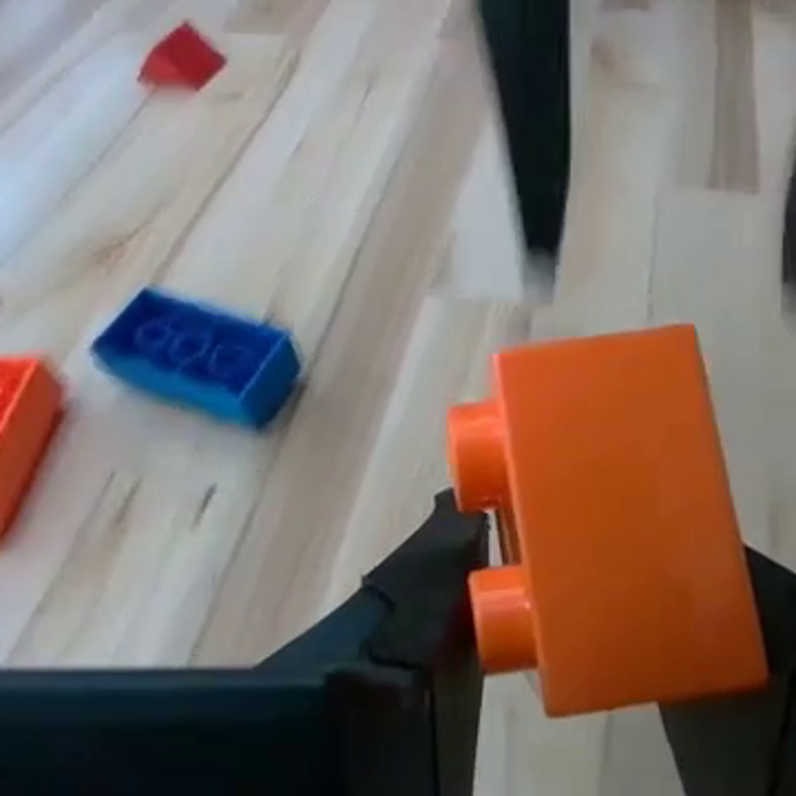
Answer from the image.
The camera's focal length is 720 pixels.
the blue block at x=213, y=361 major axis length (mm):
69
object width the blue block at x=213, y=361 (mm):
36
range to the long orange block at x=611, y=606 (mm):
61
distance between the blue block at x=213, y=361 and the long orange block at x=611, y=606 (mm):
211
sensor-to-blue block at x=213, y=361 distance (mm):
242
